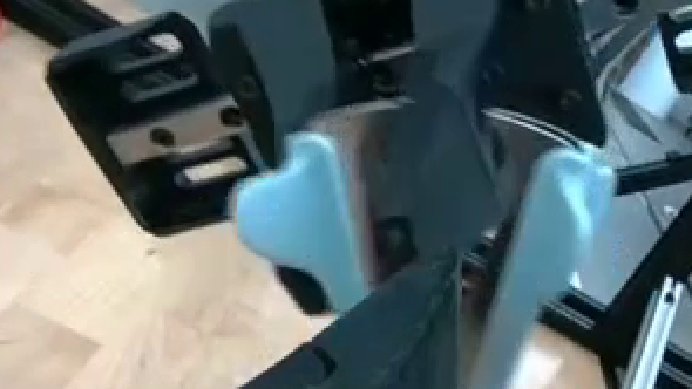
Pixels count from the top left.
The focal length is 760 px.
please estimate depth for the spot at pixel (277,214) roughly 12.5 centimeters
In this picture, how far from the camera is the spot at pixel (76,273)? roughly 47.5 centimeters
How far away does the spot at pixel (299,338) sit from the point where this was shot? roughly 52.1 centimeters
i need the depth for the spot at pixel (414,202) roughly 12.3 centimeters
